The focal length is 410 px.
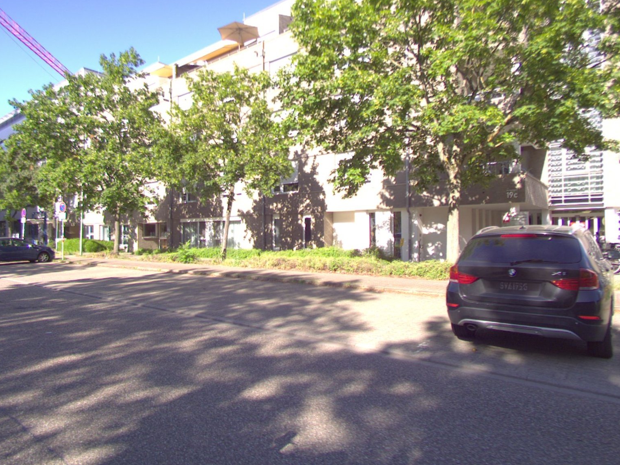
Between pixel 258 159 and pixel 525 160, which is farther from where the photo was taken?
pixel 258 159

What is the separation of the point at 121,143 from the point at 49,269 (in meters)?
8.21

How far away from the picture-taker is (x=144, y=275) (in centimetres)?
1490

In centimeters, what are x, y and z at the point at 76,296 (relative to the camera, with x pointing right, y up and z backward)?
(-615, -164, -1026)

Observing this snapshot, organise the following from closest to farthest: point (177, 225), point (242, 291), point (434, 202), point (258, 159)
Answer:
point (242, 291) < point (258, 159) < point (434, 202) < point (177, 225)

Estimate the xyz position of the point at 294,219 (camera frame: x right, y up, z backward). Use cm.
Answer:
(-86, 67, -2191)

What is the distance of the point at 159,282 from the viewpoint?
1256 centimetres

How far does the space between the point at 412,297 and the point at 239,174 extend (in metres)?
9.99

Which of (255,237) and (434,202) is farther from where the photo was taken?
(255,237)

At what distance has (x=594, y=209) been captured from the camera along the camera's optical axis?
20.1 meters

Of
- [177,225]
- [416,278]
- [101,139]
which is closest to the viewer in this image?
[416,278]

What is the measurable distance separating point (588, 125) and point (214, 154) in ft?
39.0

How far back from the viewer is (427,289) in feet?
31.8

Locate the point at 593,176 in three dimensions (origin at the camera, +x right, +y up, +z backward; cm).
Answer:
(1284, 247, -1953)

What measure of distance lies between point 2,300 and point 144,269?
708cm

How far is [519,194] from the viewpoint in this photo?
51.4 ft

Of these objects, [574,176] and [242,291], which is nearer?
[242,291]

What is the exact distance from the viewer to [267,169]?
634 inches

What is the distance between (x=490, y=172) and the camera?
548 inches

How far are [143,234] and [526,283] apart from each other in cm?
3392

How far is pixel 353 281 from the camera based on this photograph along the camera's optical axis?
11.2 meters

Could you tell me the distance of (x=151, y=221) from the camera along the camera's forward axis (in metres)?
30.0

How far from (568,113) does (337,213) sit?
13193 mm
